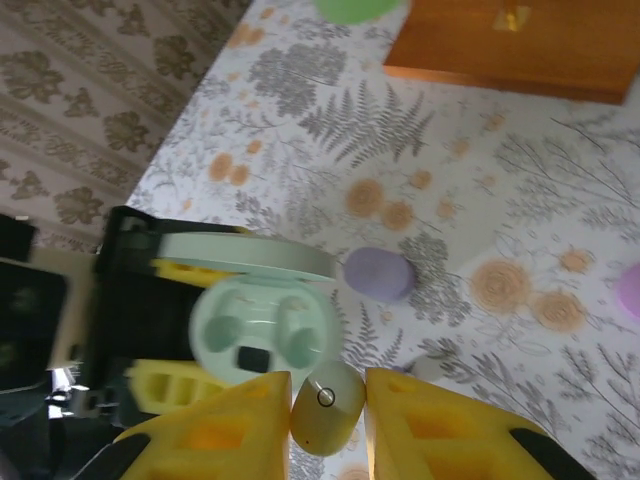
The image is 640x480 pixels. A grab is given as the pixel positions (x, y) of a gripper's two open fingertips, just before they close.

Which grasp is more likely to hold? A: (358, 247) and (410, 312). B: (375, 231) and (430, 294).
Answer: A

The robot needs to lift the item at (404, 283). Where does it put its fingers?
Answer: [[373, 312], [393, 244]]

